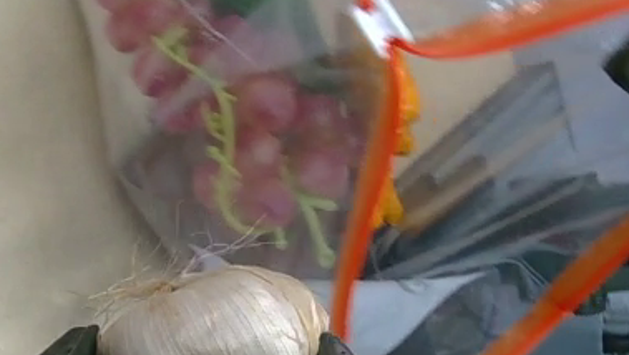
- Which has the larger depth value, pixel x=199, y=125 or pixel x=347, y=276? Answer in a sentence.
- Of pixel x=199, y=125 and pixel x=347, y=276, the more distant from the viewpoint is pixel x=199, y=125.
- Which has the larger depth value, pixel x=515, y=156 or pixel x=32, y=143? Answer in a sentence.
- Of pixel x=515, y=156 and pixel x=32, y=143, the more distant from the viewpoint is pixel x=32, y=143.
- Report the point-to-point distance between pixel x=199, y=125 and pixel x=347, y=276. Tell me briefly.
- The estimated distance from pixel x=347, y=276 to pixel x=199, y=125 is 0.096 metres.
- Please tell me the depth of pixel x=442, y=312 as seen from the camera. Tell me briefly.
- The depth of pixel x=442, y=312 is 0.281 metres.
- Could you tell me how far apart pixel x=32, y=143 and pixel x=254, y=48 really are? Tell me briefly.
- The distance of pixel x=32, y=143 from pixel x=254, y=48 is about 0.122 metres.
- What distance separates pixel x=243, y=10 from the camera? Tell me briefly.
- The camera's distance to pixel x=243, y=10 comes out to 0.264 metres.
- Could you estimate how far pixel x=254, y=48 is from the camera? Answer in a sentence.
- From where the picture was taken, pixel x=254, y=48 is about 0.259 metres away.
